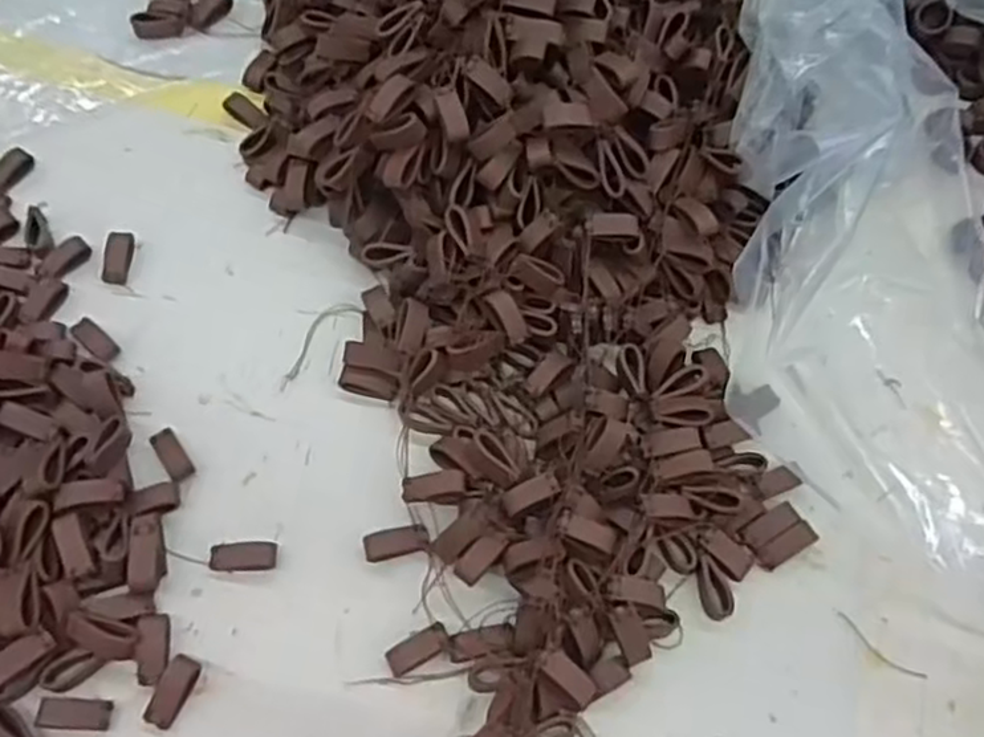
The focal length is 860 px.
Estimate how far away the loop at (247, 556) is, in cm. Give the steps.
Edge pixels: (209, 557), (277, 555)
Real size ≈ 2.5 cm
Apparent size = sqrt((277 - 209)^2 + (557 - 555)^2) = 68 px
Distance from the camera = focal length * real size / apparent size = 860 * 2.5 / 68 = 31.6 cm
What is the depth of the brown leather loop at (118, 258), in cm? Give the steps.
Edge pixels: (124, 231), (112, 284)
Real size ≈ 2.4 cm
Apparent size = sqrt((124 - 112)^2 + (284 - 231)^2) = 54 px
Distance from the camera = focal length * real size / apparent size = 860 * 2.4 / 54 = 38.2 cm
